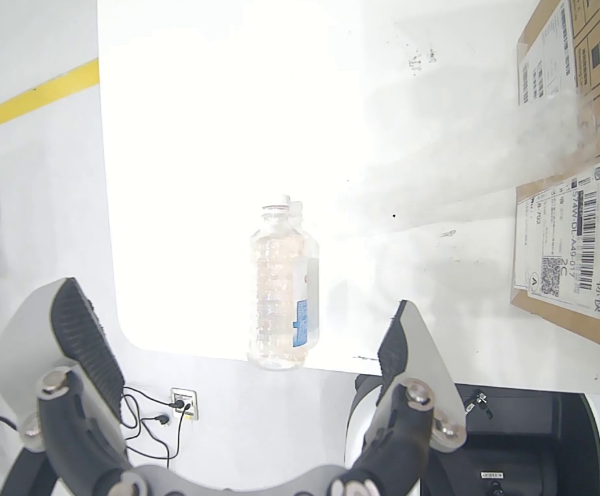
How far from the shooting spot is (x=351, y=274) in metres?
0.349

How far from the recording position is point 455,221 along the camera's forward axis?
0.328 metres

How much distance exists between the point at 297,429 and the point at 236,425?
21.6 cm

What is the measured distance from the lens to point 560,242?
22.1 cm

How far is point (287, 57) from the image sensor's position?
0.373 metres

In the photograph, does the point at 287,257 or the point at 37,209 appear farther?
the point at 37,209

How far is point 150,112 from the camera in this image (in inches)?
16.03

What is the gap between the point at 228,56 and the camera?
1.272ft

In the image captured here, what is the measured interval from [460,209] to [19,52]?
6.050ft

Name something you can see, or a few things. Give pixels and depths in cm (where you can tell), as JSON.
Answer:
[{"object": "table", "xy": [228, 72], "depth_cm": 38.6}, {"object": "clear plastic bottle", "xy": [280, 294]}]

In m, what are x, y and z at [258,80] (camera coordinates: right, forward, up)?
(-0.048, 0.378, 0.193)

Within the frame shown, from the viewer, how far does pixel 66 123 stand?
3.769ft

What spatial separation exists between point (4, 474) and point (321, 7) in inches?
98.34

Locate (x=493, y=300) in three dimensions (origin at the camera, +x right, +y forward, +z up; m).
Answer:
(0.181, 0.318, -0.050)

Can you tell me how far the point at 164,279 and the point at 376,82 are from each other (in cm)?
33.6

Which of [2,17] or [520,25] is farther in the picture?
[2,17]

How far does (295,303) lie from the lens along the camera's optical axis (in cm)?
31.1
